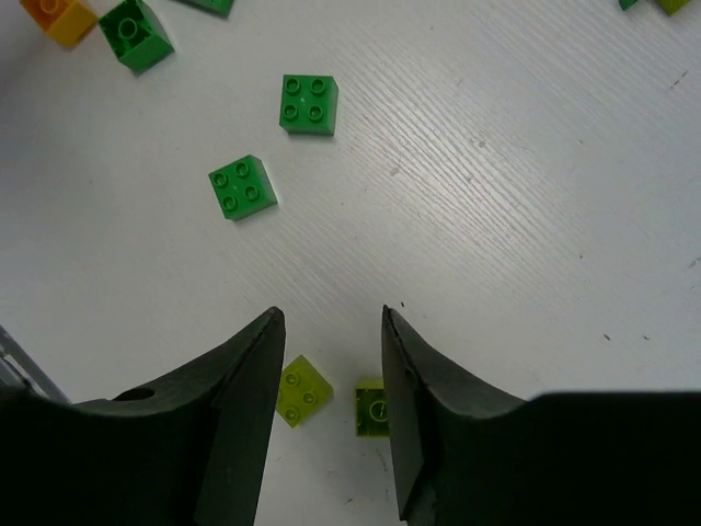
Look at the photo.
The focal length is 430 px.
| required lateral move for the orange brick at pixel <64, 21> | left |
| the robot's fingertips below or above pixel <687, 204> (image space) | below |
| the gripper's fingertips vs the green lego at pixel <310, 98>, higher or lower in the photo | lower |
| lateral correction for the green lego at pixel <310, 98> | left |
